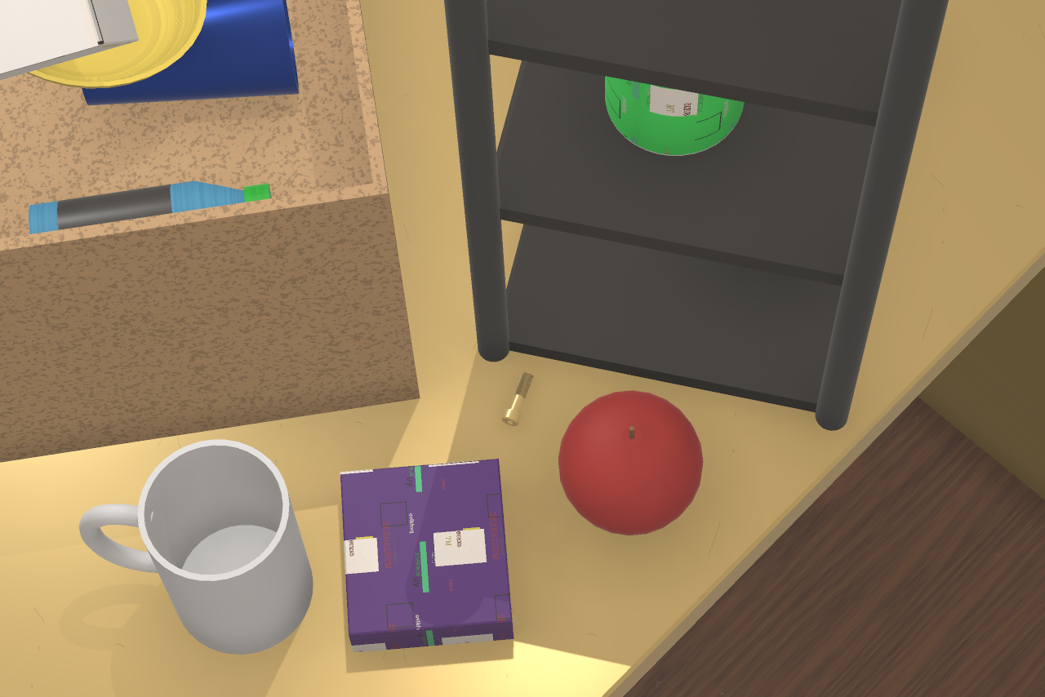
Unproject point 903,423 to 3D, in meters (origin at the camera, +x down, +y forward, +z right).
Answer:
(0.069, 2.209, 0.348)

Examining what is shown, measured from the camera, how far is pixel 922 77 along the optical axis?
934 millimetres

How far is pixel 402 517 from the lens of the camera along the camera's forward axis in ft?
3.931

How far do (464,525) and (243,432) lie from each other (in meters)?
0.135

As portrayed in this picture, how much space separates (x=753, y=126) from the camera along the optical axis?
1142 millimetres

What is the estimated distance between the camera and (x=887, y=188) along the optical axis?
1.012 m

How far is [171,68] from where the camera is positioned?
4.211ft

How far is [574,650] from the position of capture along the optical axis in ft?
3.924

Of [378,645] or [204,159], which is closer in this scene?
[378,645]

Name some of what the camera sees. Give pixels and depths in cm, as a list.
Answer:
- box (425, 556): 118.9 cm

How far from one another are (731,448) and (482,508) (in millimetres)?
137

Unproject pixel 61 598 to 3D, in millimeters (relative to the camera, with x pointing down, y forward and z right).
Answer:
(126, 1214, -232)

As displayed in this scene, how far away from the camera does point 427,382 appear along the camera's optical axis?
1.261 meters

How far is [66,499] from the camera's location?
1.237 meters

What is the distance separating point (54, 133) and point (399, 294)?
284mm

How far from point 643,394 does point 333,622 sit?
192mm

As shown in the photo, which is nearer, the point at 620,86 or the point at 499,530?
the point at 620,86
